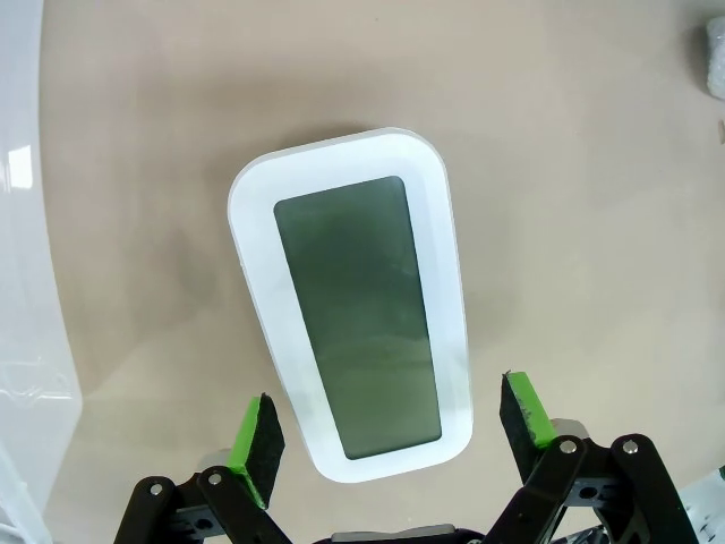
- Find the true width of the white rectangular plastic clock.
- 2.7 in
